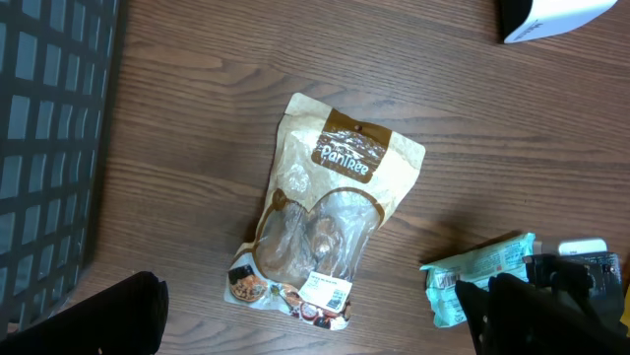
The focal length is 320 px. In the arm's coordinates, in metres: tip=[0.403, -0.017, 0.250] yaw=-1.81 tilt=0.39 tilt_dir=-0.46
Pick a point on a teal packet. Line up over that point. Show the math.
Teal packet: pixel (473, 266)
Where the gripper would land: (294, 193)
Offset right in the image ≈ 0.197 m
Offset up in the image ≈ -0.082 m
Image right, in the arm's axes = (cos(yaw), sin(yaw)) = (cos(-1.81), sin(-1.81)) = (-0.237, -0.972)
Image up, in the arm's axes = (-sin(yaw), cos(yaw)) = (0.972, -0.237)
Move = offset right * image right + offset up * image up = 0.197 * (-0.237, -0.972) + (-0.082) * (0.972, -0.237) = (-0.126, -0.172) m
New position = tip + move = (0.403, -0.017) + (-0.126, -0.172) = (0.277, -0.189) m
Distance to move = sqrt((-0.126)^2 + (-0.172)^2) = 0.213 m
Already lined up (within 0.02 m)? 0.213 >= 0.02, so no
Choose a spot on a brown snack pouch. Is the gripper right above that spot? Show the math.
Brown snack pouch: pixel (346, 163)
Where the gripper would land: (294, 193)
Offset right in the image ≈ 0.054 m
Offset up in the image ≈ 0.031 m
Image right, in the arm's axes = (cos(yaw), sin(yaw)) = (cos(-1.81), sin(-1.81)) = (-0.237, -0.972)
Image up, in the arm's axes = (-sin(yaw), cos(yaw)) = (0.972, -0.237)
Move = offset right * image right + offset up * image up = 0.054 * (-0.237, -0.972) + 0.031 * (0.972, -0.237) = (0.017, -0.060) m
New position = tip + move = (0.403, -0.017) + (0.017, -0.060) = (0.420, -0.077) m
Distance to move = sqrt(0.017^2 + (-0.060)^2) = 0.062 m
Lined up (within 0.02 m)? 0.062 >= 0.02, so no
